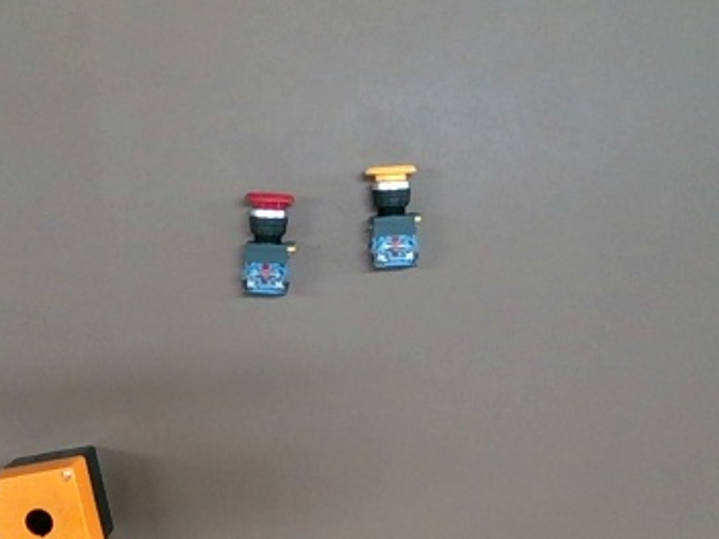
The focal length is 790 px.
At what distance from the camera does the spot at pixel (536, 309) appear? The spot at pixel (536, 309) has a depth from the camera of 25.5 inches.
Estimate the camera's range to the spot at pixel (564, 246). In camera coordinates, the spot at pixel (564, 246) has a depth of 25.4 inches.
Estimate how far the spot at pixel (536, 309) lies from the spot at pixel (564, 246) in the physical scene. The real-world distance between the spot at pixel (564, 246) and the spot at pixel (536, 309) is approximately 2.1 inches.
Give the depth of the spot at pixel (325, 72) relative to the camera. In this image, the depth of the spot at pixel (325, 72) is roughly 24.6 inches.
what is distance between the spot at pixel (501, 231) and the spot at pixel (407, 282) The 3D distance between the spot at pixel (501, 231) and the spot at pixel (407, 282) comes to 3.3 inches.
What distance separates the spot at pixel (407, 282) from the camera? The range from the camera to the spot at pixel (407, 282) is 25.2 inches.
